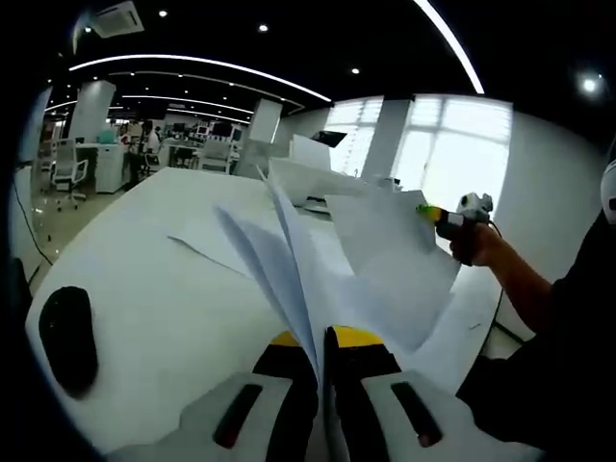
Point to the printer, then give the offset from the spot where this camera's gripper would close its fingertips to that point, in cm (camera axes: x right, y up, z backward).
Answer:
(313,178), offset (-2.5, 21.6, -50.3)

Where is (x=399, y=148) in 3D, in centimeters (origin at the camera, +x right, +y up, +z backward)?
(123.7, 130.6, -287.2)

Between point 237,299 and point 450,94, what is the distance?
3.47 m

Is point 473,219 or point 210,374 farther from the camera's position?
point 473,219

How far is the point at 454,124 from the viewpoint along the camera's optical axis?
2117 millimetres

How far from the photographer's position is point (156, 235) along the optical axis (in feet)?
0.77

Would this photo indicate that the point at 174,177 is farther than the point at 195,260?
Yes

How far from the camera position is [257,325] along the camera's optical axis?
166 millimetres

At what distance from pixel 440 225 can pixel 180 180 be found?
0.82 m

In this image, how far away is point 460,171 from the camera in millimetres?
2116

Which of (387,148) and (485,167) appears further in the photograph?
(387,148)

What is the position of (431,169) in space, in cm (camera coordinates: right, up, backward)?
(154.8, 86.1, -247.6)

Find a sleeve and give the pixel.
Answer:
(558, 327)

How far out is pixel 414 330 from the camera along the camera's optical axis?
0.706 ft

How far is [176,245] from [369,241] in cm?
29.4

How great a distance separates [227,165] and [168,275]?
2969 millimetres

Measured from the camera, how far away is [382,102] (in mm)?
3094

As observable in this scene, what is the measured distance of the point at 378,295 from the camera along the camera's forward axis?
0.27 metres

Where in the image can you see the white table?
(144, 279)

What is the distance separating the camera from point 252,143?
134.4cm
